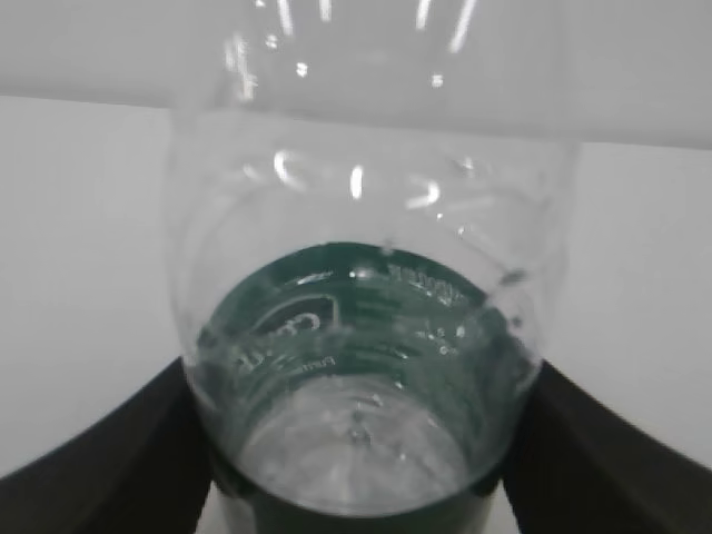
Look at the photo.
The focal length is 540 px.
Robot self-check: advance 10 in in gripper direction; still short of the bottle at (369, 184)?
no
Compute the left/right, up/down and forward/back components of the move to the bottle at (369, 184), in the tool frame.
right: 14 mm, down: 27 mm, forward: 211 mm
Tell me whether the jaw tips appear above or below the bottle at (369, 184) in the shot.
below
